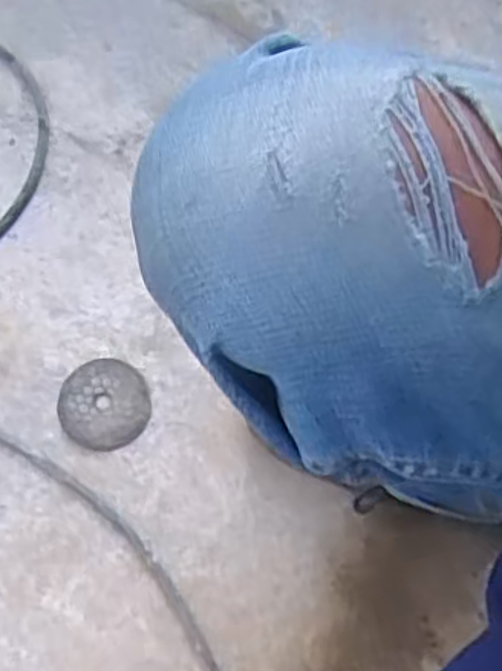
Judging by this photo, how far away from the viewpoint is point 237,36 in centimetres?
81.3

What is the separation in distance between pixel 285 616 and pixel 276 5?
1.800 feet

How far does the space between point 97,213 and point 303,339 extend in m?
0.506

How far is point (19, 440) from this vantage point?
2.163 ft

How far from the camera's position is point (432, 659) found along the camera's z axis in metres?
0.643

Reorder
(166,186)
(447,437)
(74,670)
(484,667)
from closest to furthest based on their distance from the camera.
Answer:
(166,186) → (447,437) → (484,667) → (74,670)

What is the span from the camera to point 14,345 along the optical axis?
0.688 m

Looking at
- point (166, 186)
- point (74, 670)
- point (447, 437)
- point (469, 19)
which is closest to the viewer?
point (166, 186)

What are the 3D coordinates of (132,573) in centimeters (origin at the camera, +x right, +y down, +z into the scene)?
(-8.7, 17.0, 63.7)

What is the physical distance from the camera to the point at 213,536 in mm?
650

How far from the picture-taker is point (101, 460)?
2.173 ft

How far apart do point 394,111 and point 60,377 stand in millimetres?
476

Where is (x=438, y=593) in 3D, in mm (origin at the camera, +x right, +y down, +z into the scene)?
(129, 180, 650)

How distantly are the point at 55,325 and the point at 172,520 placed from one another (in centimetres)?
18.0

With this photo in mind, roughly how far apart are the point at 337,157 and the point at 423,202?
0.094 ft

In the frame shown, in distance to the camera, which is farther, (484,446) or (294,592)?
(294,592)

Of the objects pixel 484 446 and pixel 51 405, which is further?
pixel 51 405

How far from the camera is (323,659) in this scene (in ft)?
2.070

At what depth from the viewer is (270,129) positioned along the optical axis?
25.3 cm

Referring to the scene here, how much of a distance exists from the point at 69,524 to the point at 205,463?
0.362 feet

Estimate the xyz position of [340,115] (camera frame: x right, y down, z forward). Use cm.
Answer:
(2.5, -6.4, 25.4)

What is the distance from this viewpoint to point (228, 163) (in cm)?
25.3

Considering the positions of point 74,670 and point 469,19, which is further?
point 469,19
